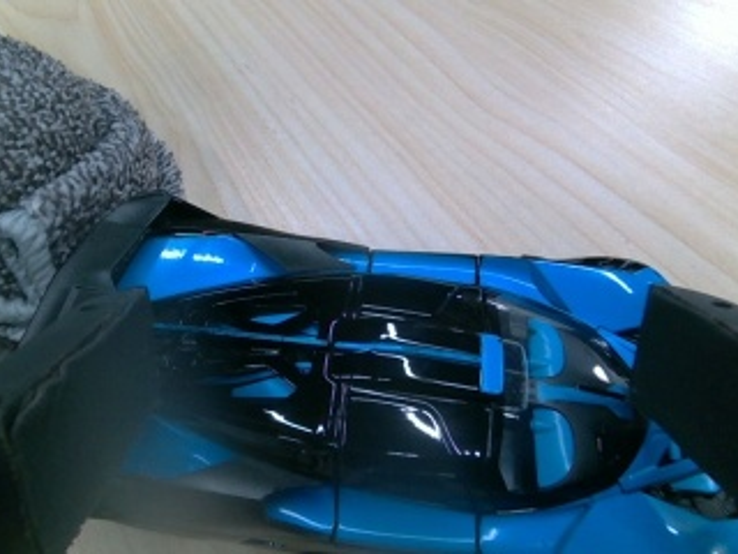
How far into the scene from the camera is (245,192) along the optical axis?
0.160 m

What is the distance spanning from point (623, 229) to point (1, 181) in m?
0.161

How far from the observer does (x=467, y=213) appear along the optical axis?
0.506 ft

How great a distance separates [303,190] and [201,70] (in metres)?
0.079

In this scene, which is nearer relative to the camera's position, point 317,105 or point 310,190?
point 310,190

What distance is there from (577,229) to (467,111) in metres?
0.060

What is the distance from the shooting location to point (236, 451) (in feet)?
0.288

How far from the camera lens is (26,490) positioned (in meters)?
0.051

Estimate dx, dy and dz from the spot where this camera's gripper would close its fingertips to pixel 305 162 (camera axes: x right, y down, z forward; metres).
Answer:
(-0.026, -0.044, 0.054)

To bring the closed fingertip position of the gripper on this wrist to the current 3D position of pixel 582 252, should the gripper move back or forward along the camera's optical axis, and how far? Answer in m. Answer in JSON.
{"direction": "forward", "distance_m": 0.033}

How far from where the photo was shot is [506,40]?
0.202 meters

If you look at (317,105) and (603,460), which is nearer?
(603,460)

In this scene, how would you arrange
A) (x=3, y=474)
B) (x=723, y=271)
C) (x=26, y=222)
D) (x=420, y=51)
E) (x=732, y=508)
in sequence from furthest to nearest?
(x=420, y=51) > (x=723, y=271) > (x=26, y=222) > (x=732, y=508) > (x=3, y=474)

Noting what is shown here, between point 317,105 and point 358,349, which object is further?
point 317,105

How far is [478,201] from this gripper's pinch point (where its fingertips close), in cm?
6.1

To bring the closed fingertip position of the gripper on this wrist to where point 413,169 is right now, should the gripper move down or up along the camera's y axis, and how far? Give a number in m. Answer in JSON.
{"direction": "up", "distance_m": 0.041}

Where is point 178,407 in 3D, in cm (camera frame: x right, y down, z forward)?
(-3.4, 2.3, 8.7)

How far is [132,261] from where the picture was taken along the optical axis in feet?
0.321

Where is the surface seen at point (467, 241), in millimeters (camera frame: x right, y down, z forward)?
(29, -10, 148)

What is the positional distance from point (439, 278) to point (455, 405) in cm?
2.9

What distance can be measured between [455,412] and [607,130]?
0.430ft

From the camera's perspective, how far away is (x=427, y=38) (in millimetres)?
205

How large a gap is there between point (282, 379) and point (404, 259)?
39mm

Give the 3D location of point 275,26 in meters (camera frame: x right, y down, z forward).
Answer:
(-0.040, -0.106, 0.211)

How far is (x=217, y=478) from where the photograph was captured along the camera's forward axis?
8.7 cm

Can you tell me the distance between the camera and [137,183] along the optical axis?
5.09 inches

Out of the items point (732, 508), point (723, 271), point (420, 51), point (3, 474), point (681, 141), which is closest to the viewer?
point (3, 474)
